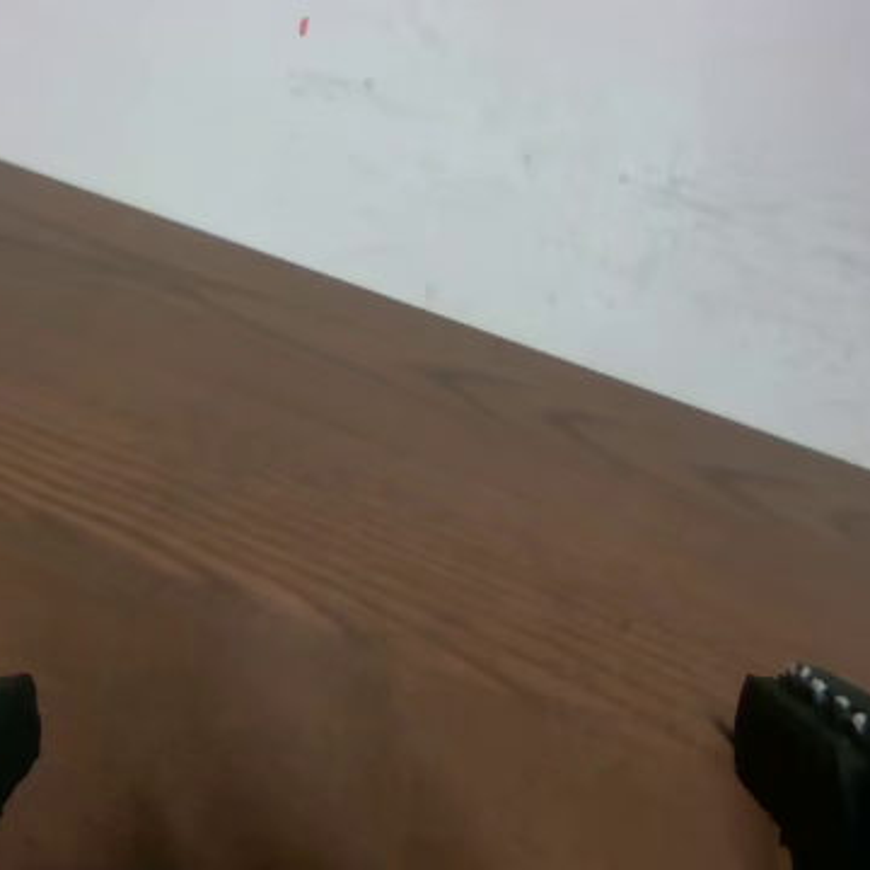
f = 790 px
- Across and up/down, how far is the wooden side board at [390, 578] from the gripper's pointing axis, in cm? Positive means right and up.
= [-0.1, -14.4]
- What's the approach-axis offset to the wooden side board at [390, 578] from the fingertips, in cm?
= 22.2
